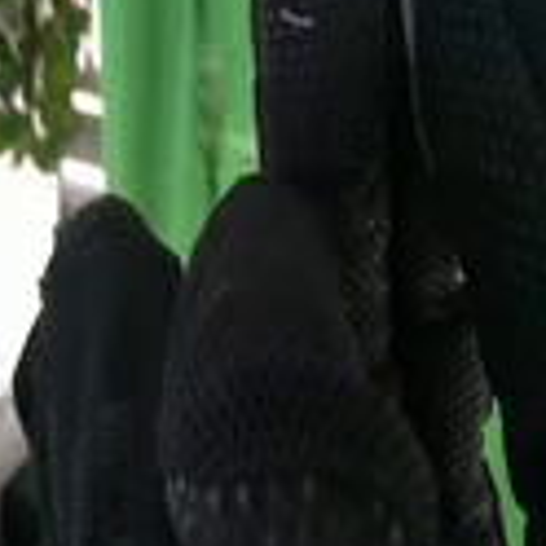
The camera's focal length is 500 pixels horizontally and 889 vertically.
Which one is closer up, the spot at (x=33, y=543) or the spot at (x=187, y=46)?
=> The spot at (x=187, y=46) is nearer.
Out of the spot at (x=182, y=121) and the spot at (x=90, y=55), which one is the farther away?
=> The spot at (x=90, y=55) is further away.
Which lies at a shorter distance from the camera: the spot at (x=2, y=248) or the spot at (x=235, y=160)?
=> Pretty sure it's the spot at (x=235, y=160).
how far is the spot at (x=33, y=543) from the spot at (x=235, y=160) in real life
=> My estimate is 2.82 meters.
